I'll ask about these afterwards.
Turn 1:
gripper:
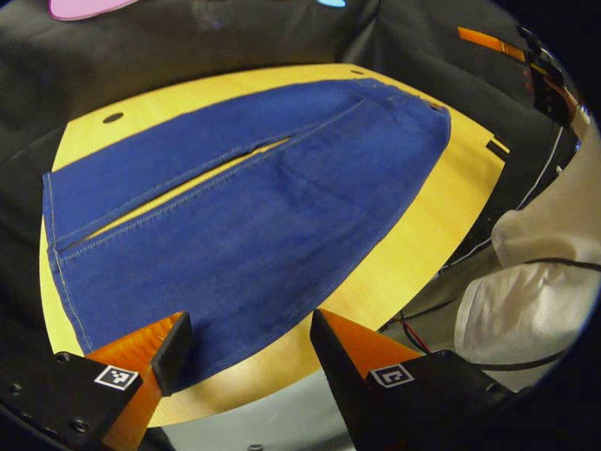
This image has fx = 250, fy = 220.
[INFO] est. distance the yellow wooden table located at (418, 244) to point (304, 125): 26 centimetres
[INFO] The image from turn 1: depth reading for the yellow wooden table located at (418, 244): 24 centimetres
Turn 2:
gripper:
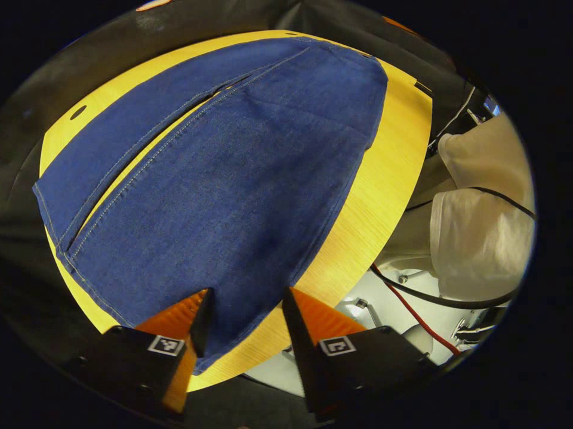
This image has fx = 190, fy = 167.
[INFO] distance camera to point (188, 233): 14 centimetres
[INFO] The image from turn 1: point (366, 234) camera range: 23 centimetres
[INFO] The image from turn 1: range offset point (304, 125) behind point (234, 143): 5 centimetres
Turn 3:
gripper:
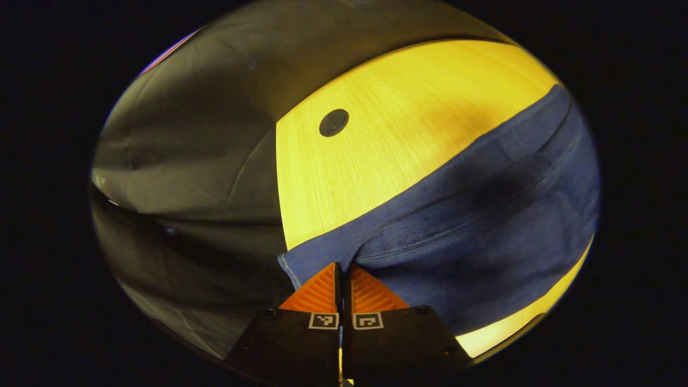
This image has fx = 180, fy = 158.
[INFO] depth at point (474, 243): 10 centimetres
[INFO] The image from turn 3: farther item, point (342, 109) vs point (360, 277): Point (342, 109)
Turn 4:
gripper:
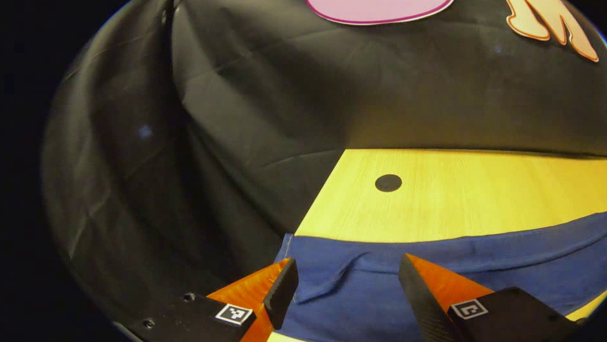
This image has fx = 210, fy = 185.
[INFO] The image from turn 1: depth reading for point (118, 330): 14 centimetres
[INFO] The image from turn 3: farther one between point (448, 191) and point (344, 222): Point (344, 222)
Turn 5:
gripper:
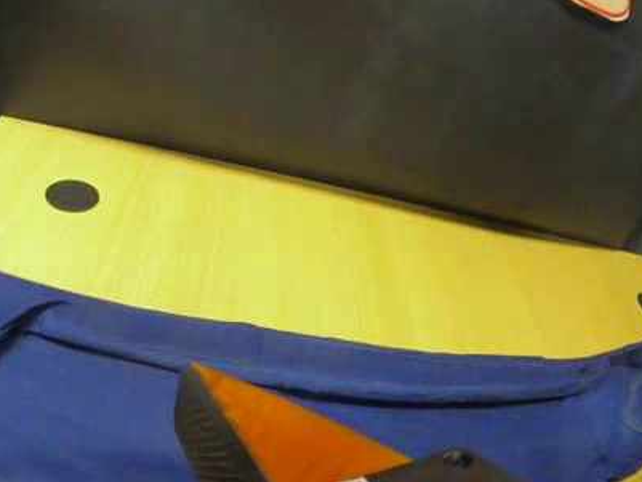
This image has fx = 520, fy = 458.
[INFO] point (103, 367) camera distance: 26 centimetres
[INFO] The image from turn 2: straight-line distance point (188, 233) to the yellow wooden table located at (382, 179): 20 centimetres
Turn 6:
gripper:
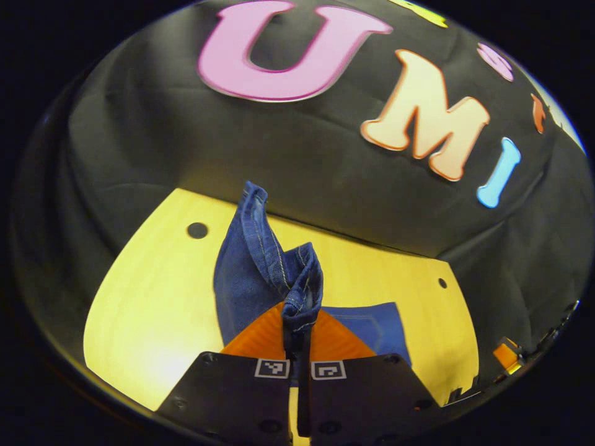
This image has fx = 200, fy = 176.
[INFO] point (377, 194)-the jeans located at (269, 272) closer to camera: The jeans located at (269, 272)
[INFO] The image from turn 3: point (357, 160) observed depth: 17 centimetres
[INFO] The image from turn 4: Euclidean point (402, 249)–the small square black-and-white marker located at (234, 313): 21 centimetres
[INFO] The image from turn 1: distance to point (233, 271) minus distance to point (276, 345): 3 centimetres
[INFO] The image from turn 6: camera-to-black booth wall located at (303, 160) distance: 38 centimetres
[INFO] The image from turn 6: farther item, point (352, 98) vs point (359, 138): Point (359, 138)
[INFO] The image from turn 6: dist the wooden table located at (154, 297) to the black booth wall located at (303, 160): 44 centimetres
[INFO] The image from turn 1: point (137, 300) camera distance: 16 centimetres
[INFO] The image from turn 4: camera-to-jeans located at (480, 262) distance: 14 centimetres
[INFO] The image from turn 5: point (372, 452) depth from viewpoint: 11 centimetres
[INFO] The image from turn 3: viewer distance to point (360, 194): 16 centimetres
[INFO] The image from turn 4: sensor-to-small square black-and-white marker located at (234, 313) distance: 6 centimetres
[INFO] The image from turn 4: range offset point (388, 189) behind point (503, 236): 16 centimetres
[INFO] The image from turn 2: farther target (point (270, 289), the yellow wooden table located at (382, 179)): The yellow wooden table located at (382, 179)
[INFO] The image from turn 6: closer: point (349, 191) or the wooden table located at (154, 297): The wooden table located at (154, 297)
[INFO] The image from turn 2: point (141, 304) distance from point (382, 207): 25 centimetres
